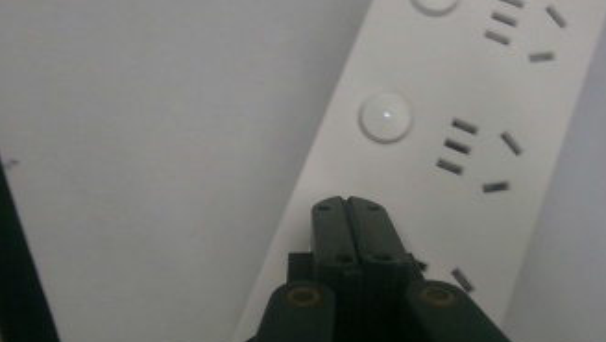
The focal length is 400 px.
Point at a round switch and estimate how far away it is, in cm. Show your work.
Position in the image: (385, 117)
Edge pixels: (359, 118), (411, 118)
Size in pixels = 411 - 359 = 52 px
True size ≈ 1.5 cm
Depth = focal length × true size / size in pixels = 400 × 1.5 / 52 = 11.5 cm
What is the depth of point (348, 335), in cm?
7.4
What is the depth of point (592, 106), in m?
0.15
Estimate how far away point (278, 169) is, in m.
0.15
